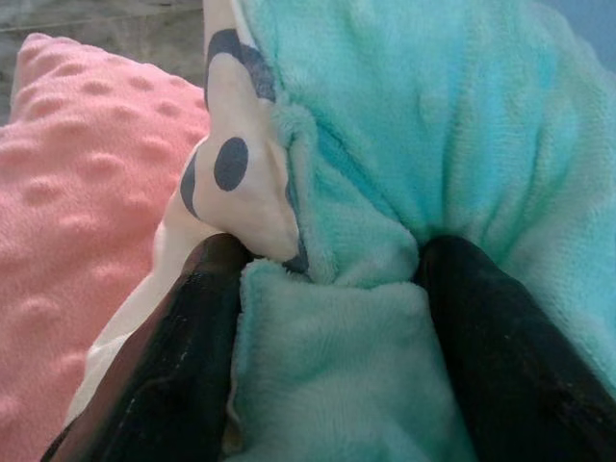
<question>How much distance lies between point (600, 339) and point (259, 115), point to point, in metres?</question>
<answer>0.075 m</answer>
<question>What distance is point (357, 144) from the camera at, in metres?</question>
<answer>0.083 m</answer>
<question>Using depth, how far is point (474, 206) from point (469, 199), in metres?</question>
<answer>0.002 m</answer>
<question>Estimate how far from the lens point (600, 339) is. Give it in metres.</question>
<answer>0.068 m</answer>
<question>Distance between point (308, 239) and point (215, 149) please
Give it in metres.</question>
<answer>0.029 m</answer>
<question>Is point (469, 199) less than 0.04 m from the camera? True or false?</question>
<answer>false</answer>
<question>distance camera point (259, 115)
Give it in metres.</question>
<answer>0.079 m</answer>
